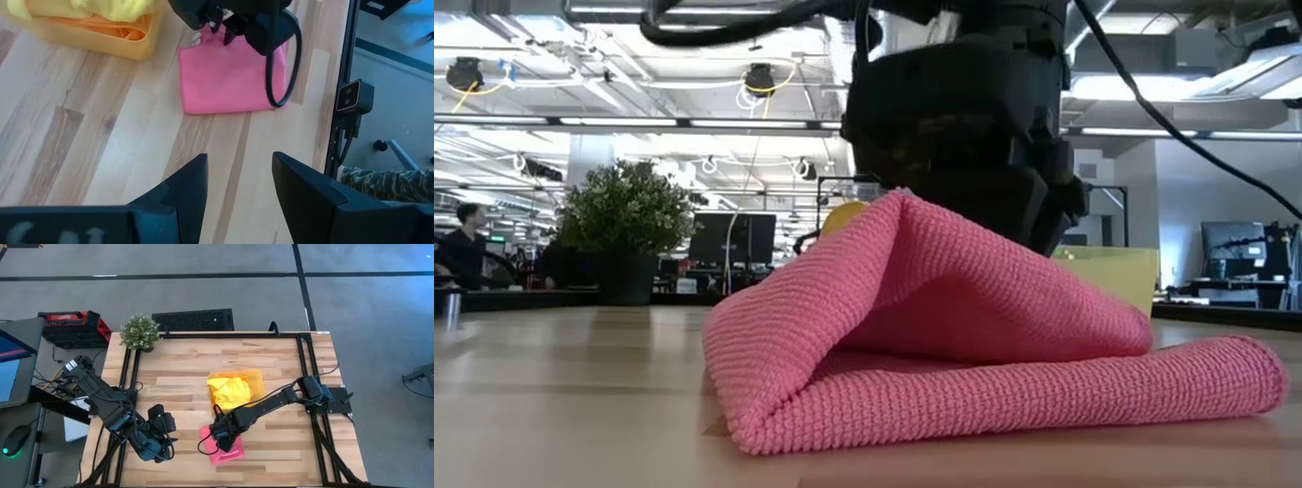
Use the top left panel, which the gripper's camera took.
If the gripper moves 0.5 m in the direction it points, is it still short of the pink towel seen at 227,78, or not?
No
